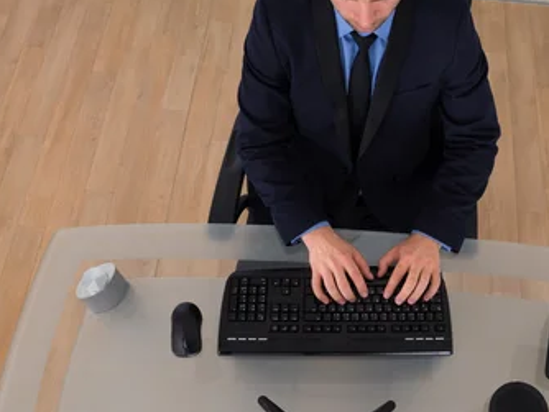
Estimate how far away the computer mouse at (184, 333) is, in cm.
125.4
